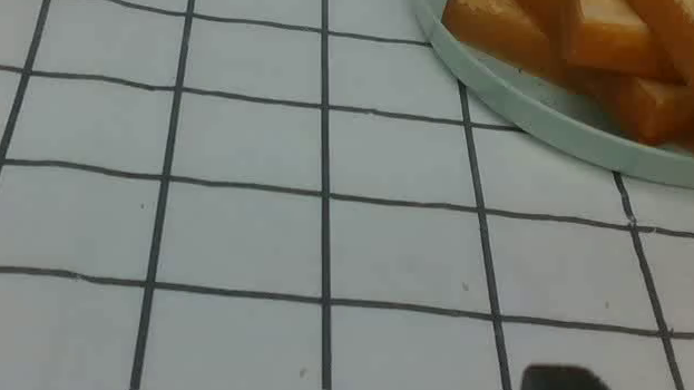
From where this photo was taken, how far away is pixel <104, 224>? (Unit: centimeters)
27.6
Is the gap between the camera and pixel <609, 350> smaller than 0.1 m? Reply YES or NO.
NO
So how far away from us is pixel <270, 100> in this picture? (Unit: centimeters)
32.3
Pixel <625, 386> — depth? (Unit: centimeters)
27.2
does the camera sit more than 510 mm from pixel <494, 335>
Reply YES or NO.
NO
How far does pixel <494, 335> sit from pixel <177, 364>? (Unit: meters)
0.086
